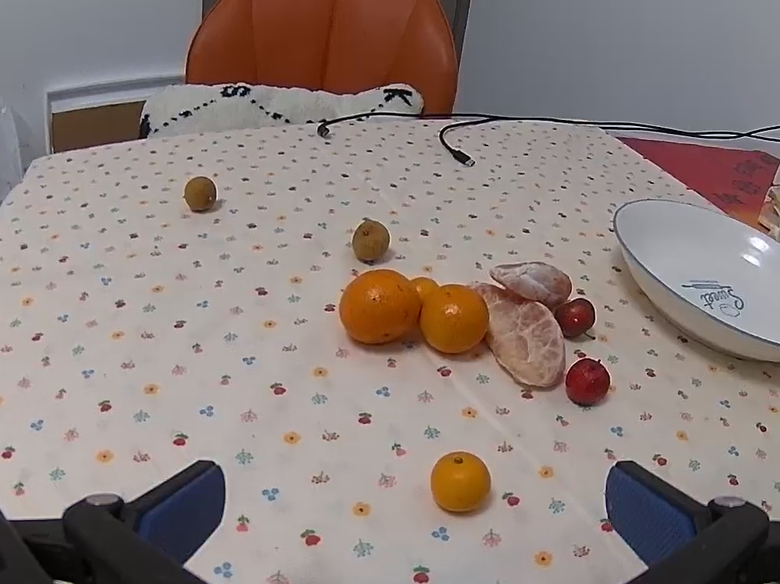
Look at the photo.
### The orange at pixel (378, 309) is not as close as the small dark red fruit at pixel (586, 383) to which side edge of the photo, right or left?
right

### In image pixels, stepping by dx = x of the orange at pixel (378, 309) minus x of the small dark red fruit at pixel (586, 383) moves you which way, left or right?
left

